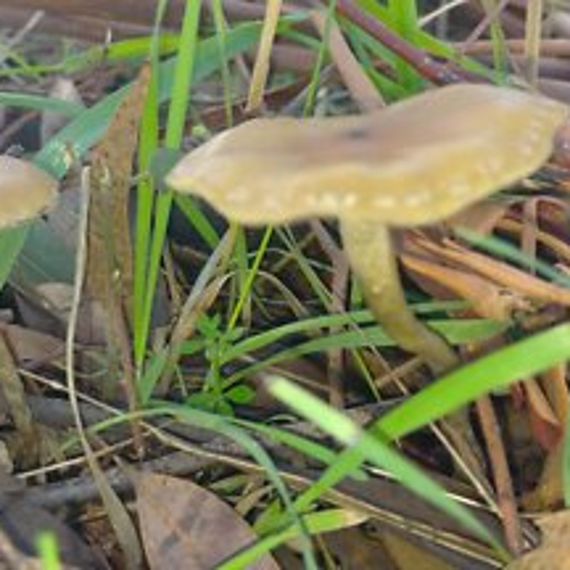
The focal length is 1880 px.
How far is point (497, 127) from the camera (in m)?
0.204
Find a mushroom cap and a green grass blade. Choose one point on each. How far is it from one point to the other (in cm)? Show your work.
Mushroom cap: at (378, 159), depth ~ 20.1 cm
Green grass blade: at (378, 455), depth ~ 19.8 cm
Gap across the image ~ 3.1 cm
Depth gap = 20.1 - 19.8 = 0.3 cm
Distance = sqrt(gap across the image**2 + depth gap**2) = sqrt(3.1**2 + 0.3**2) = 3.1 cm
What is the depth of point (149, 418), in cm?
26.4
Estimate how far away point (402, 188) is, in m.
0.197
